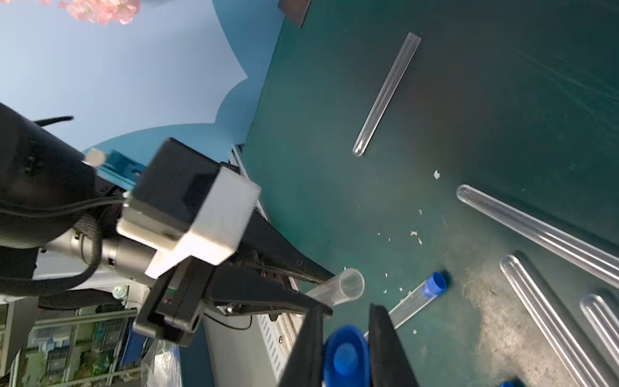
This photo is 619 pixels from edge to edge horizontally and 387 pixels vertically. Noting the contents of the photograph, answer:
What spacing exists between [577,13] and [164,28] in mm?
635

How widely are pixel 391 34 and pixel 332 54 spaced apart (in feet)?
0.404

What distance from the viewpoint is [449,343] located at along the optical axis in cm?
28.9

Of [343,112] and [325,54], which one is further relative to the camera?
[325,54]

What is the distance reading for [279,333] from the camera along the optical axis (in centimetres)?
53.6

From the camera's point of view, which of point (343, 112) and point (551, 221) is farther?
point (343, 112)

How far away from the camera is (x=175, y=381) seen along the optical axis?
0.801 metres

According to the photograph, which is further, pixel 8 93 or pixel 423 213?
pixel 8 93

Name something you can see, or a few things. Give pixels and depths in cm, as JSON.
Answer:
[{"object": "bright-blue stopper", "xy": [346, 368], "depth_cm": 8.1}, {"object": "bare tube", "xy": [388, 93], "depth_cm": 36.4}]

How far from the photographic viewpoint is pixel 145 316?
7.26 inches

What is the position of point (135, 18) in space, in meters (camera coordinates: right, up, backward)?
(-0.311, 0.295, -0.582)

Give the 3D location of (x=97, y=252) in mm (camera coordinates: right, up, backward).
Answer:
(-127, -31, -217)

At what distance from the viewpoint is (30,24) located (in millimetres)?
544

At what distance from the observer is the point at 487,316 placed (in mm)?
260

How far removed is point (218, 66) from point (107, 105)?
220 millimetres

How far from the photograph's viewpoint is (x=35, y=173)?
6.49 inches

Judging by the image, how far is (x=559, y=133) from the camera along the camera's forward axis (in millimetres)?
216

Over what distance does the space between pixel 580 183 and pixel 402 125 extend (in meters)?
0.173
